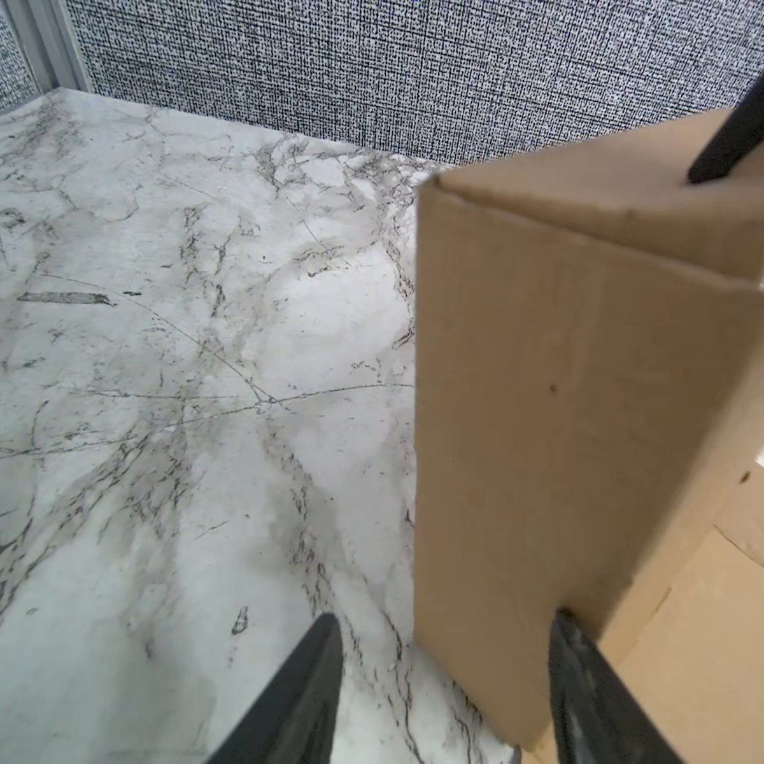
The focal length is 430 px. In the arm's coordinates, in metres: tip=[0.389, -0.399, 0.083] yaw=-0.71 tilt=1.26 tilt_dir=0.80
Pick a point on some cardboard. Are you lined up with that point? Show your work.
Cardboard: pixel (614, 364)
Spot straight below the gripper: (404, 704)
Gap right in the picture ≈ 0.015 m
Gap up in the picture ≈ 0.015 m
Picture right, in the arm's axes = (cos(yaw), sin(yaw)) = (cos(-0.71), sin(-0.71)) = (0.758, -0.652)
Picture up, in the arm's axes = (-sin(yaw), cos(yaw)) = (0.652, 0.758)
Move = gap right × picture right + gap up × picture up = 0.015 × (0.758, -0.652) + 0.015 × (0.652, 0.758) = (0.021, 0.002) m
Target = tip + move = (0.389, -0.399) + (0.021, 0.002) = (0.410, -0.397) m
Length of the move = √(0.021² + 0.002²) = 0.021 m
Lined up (within 0.02 m)? 0.021 ≥ 0.02, so no
